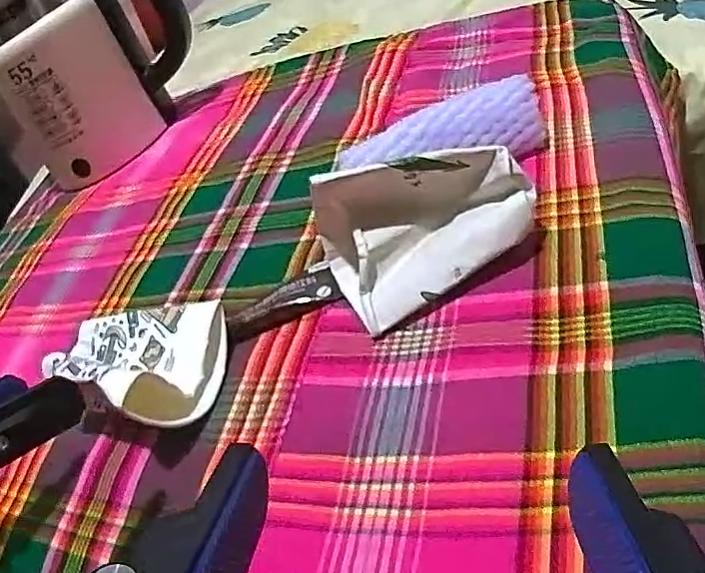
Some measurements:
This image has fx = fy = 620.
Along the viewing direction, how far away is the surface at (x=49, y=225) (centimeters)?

50.4 centimeters

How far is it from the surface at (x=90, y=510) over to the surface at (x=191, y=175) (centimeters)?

27.6 centimeters

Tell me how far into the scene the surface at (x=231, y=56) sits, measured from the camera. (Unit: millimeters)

916 millimeters

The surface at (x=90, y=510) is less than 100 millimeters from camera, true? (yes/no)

no

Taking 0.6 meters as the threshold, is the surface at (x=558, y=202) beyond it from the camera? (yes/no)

no

